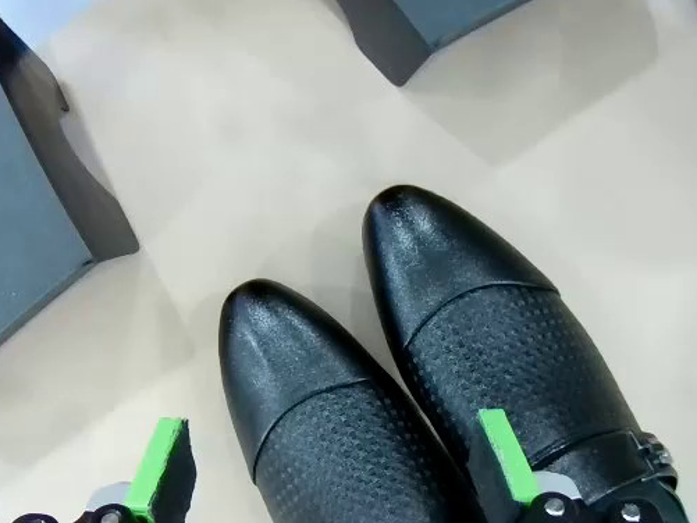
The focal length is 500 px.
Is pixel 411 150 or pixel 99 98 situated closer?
pixel 411 150

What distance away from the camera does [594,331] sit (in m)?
0.24

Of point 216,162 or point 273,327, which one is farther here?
point 216,162

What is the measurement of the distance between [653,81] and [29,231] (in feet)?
1.18

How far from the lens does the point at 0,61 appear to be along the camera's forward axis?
212 mm

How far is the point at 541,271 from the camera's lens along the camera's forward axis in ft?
0.74

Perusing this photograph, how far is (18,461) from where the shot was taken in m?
0.25

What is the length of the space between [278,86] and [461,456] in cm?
21.9

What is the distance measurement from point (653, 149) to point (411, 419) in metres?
0.21

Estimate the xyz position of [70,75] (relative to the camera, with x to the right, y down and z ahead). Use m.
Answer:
(-0.191, -0.131, 0.296)

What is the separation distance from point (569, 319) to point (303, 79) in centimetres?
19.4

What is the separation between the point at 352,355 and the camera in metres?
0.21

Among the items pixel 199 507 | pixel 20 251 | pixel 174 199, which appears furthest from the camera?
pixel 174 199

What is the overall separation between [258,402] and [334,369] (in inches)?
1.45

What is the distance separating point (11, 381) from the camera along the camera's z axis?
0.858 feet

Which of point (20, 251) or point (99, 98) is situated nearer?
point (20, 251)

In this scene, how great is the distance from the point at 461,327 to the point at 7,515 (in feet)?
1.00

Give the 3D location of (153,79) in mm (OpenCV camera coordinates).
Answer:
(-122, -116, 289)

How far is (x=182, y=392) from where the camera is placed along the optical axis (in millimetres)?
253

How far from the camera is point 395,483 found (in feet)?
0.58

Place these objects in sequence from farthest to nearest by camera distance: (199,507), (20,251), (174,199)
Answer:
1. (174,199)
2. (199,507)
3. (20,251)

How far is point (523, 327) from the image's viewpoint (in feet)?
0.65

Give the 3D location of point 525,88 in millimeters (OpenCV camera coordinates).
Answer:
(103, -101, 269)
